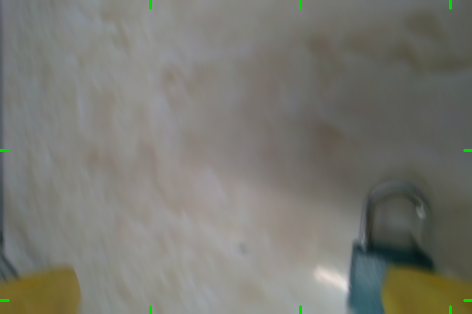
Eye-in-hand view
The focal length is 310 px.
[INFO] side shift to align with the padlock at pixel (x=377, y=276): 5 cm to the right
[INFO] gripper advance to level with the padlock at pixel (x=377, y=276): 1 cm
